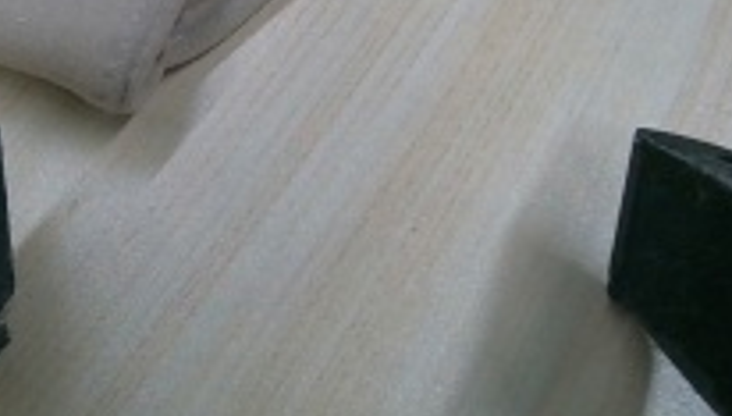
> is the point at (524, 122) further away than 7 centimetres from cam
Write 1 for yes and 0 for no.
1
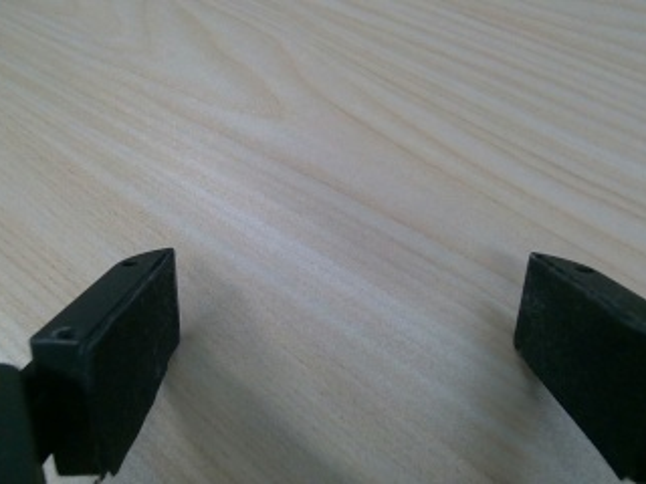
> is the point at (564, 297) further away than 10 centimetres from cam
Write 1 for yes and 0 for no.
0
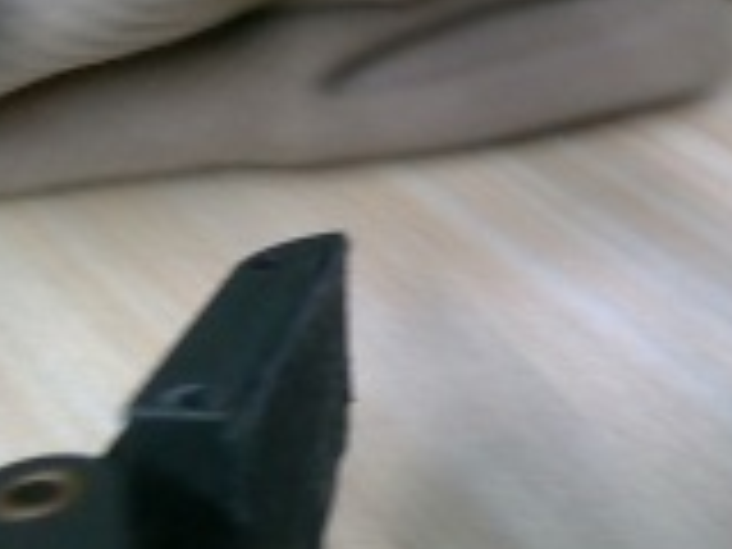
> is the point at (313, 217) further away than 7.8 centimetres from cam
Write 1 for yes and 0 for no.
1
